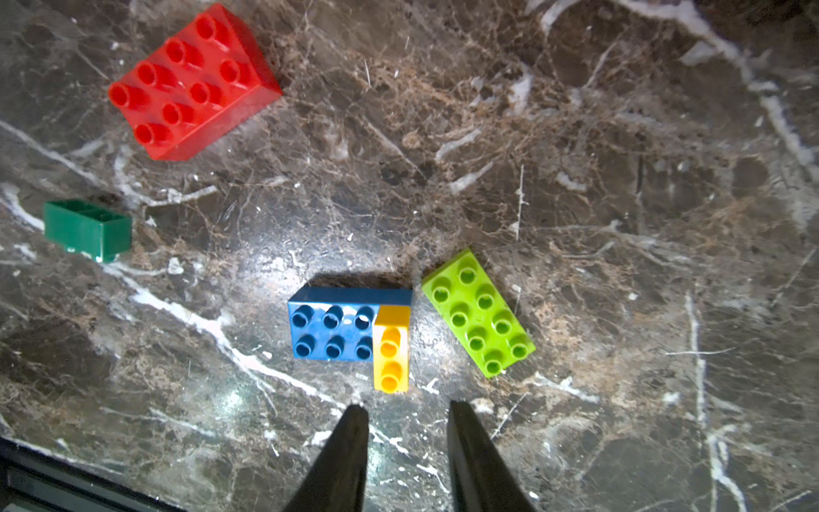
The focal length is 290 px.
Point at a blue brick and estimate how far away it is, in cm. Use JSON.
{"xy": [331, 313], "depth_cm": 14.2}
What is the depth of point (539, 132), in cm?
13.5
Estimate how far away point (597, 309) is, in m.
0.16
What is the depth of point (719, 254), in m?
0.14
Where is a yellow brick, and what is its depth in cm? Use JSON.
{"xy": [390, 327], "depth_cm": 12.6}
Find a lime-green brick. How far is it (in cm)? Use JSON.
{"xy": [459, 289], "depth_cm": 15.0}
